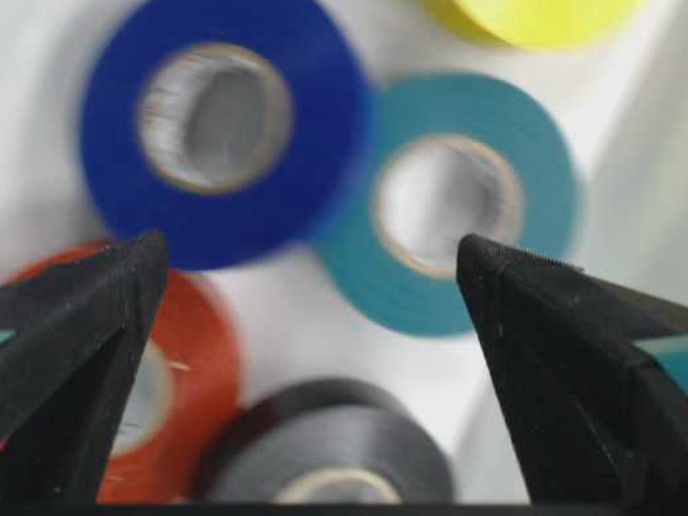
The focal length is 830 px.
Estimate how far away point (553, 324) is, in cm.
11.5
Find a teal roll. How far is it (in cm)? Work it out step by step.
Position in the image: (489, 125)
Edge pixels: (401, 330), (512, 86)
Apparent size = √((512 − 401)² + (330 − 86)²) = 268 px
Real size ≈ 6.9 cm
Depth = focal length × real size ÷ apparent size = 830 × 6.9 ÷ 268 = 21.4 cm
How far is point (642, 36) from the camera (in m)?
0.232
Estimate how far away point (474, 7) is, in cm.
19.8
